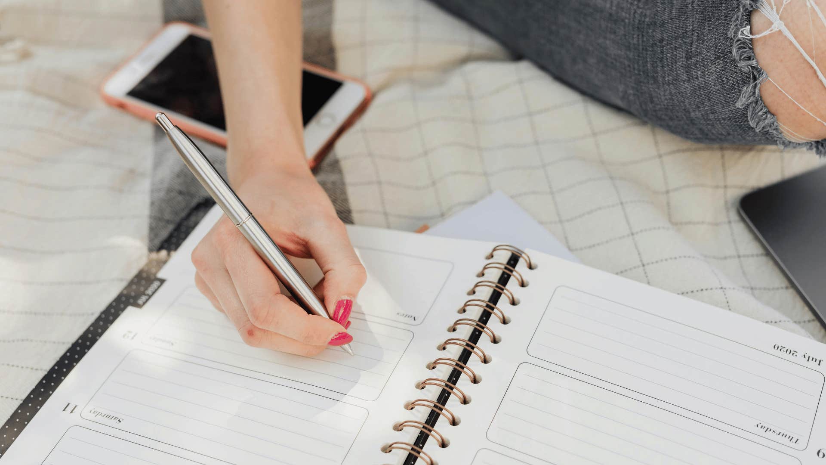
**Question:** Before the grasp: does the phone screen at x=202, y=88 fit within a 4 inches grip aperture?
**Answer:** yep

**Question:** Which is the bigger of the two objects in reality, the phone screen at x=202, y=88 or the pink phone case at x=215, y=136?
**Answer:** the pink phone case

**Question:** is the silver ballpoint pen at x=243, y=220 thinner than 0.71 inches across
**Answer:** yep

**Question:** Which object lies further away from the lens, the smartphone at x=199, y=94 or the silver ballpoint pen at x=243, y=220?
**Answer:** the smartphone

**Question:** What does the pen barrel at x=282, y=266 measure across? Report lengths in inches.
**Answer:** 0.3 inches

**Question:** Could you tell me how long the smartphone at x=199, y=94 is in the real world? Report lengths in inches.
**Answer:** 5.9 inches

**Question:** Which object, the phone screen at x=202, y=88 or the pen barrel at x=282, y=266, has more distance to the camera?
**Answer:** the phone screen

